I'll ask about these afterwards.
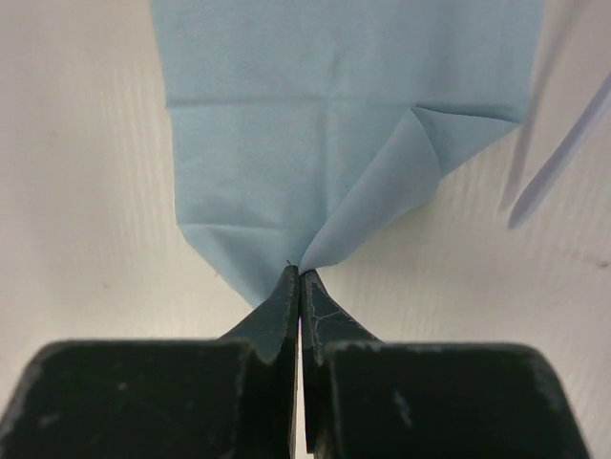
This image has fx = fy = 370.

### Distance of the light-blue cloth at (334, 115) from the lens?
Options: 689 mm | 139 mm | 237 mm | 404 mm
139 mm

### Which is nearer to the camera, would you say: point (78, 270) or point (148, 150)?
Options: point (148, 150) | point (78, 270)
point (148, 150)

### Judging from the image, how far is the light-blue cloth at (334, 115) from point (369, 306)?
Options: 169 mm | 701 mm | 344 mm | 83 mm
83 mm

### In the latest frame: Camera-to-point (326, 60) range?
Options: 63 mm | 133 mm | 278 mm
133 mm

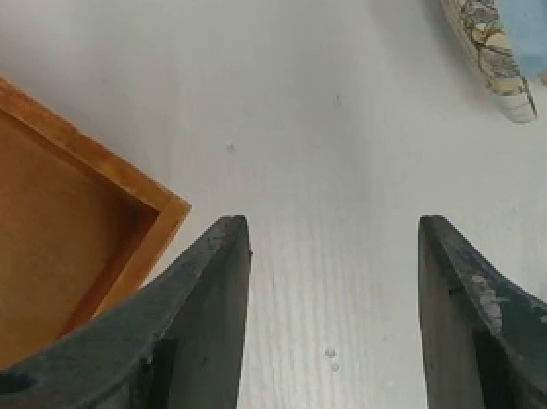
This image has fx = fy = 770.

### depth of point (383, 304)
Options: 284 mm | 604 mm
284 mm

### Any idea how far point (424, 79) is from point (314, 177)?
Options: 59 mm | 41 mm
59 mm

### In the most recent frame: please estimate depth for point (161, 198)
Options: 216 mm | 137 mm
216 mm

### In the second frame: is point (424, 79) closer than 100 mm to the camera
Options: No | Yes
No

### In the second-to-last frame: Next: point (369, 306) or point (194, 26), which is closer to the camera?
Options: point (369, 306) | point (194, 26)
point (194, 26)

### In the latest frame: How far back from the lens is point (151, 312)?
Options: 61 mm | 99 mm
99 mm

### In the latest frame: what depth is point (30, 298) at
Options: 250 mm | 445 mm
250 mm

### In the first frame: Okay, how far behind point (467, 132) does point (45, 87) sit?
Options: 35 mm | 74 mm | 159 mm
35 mm

